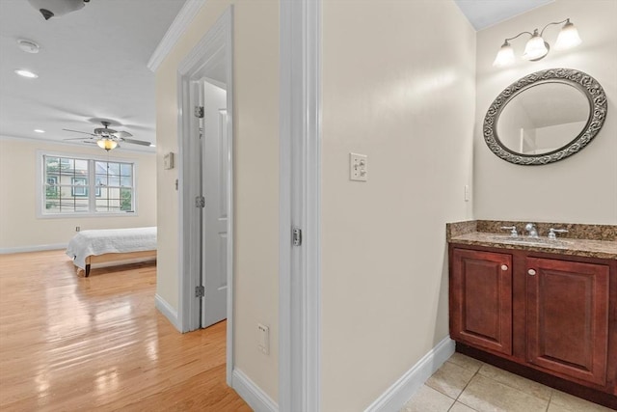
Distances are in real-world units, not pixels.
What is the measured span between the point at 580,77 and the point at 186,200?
2.91 metres

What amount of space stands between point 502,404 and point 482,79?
2.26 m

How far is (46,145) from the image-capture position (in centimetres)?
595

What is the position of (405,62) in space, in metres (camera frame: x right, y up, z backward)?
(0.52, 0.77, -1.46)

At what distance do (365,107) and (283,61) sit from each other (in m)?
0.41

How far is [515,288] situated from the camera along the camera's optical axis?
64.0 inches

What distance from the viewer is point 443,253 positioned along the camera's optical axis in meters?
1.83

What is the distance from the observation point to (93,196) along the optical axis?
6527mm

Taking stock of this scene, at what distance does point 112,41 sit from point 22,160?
5495 millimetres

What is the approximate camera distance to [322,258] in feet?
3.47

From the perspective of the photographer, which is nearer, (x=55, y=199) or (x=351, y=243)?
(x=351, y=243)

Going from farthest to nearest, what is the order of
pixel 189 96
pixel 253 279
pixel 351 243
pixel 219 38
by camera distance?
pixel 189 96 → pixel 219 38 → pixel 253 279 → pixel 351 243

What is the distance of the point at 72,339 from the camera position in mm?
2146

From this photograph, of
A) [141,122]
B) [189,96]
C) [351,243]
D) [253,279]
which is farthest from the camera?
[141,122]

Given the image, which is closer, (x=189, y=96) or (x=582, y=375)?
(x=582, y=375)

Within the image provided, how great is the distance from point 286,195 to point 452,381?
1549mm

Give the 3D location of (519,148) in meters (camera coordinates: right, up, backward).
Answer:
(1.58, 0.43, -2.05)

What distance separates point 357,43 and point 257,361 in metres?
1.58

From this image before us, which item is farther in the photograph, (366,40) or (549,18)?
(549,18)

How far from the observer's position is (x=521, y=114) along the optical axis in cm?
204

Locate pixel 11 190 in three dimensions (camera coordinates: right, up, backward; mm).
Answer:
(-6076, 315, -5578)

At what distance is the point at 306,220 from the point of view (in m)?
1.01

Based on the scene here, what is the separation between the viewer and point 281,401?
110cm
